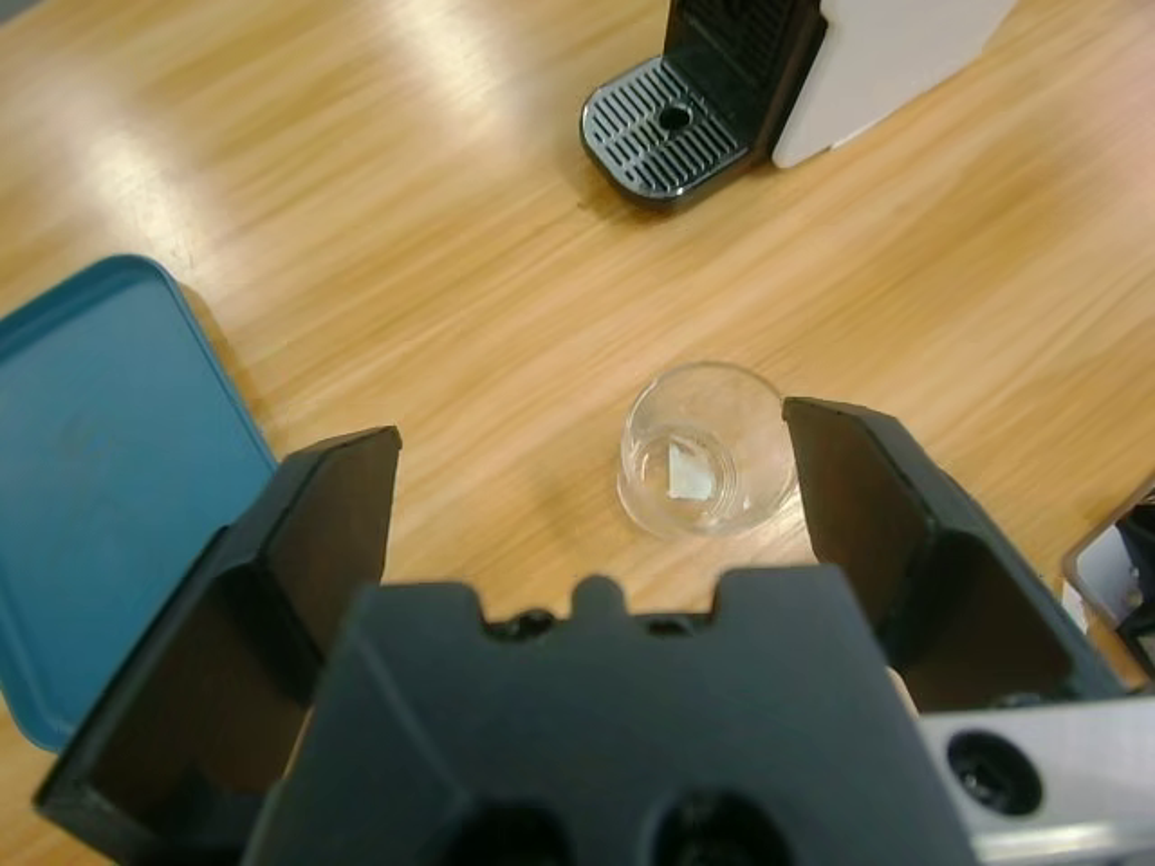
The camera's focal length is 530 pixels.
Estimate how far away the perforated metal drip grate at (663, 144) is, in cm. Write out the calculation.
Physical span ≈ 8.3 cm
Endpoints: (607, 83), (700, 184)
Span in the image = √((700 − 607)² + (184 − 83)²) = 137 px
Depth = focal length × physical span / span in the image = 530 × 8.3 / 137 = 32.1 cm
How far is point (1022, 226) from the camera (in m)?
0.328
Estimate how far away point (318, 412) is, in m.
0.297
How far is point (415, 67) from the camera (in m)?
0.342
